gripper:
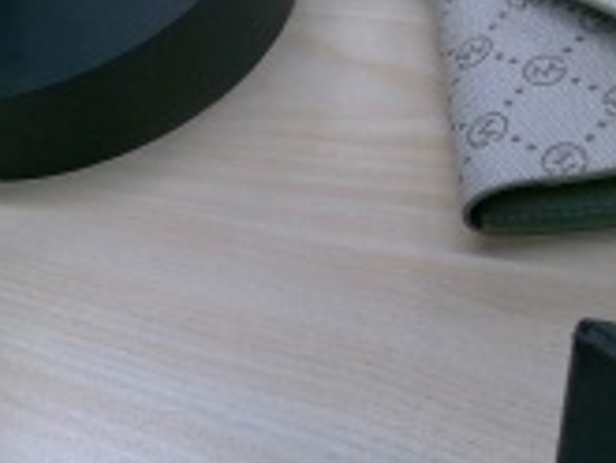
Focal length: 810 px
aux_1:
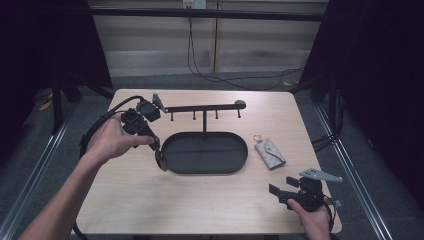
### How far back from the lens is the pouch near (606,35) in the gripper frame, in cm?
~18.8 centimetres

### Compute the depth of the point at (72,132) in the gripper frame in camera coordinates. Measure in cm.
~21.2 centimetres

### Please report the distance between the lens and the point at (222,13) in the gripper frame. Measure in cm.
~21.7 centimetres

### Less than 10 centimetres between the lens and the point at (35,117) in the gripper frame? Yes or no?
no

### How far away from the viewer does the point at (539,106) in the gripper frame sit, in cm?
~18.2 centimetres

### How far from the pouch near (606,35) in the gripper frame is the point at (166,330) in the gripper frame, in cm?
~11.5 centimetres

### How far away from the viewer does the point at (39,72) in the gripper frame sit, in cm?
~25.0 centimetres

